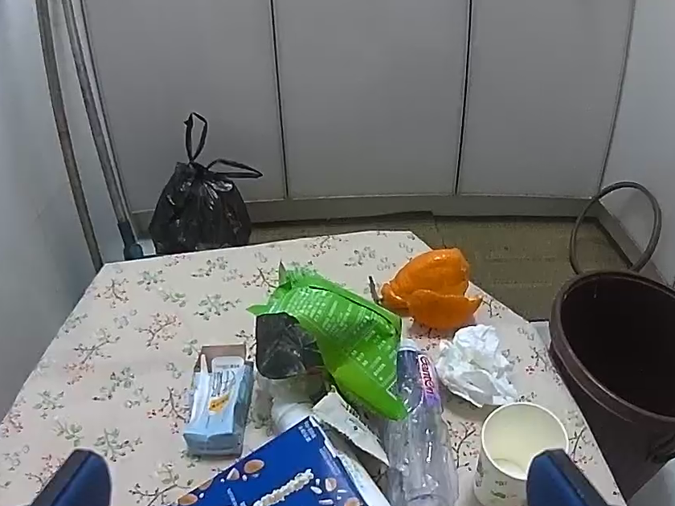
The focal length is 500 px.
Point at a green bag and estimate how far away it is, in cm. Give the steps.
Location: (357, 334)
Edge pixels: (324, 364), (373, 302)
Apparent size = sqrt((373 - 324)^2 + (364 - 302)^2) = 79 px
Real size: about 7.1 cm
Depth = focal length * real size / apparent size = 500 * 7.1 / 79 = 44.9 cm
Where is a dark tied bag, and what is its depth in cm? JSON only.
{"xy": [201, 210], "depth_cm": 94.0}
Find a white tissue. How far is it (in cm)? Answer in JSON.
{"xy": [473, 366], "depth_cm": 46.2}
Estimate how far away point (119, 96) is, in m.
0.940
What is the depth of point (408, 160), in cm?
107.5
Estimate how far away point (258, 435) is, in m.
0.457
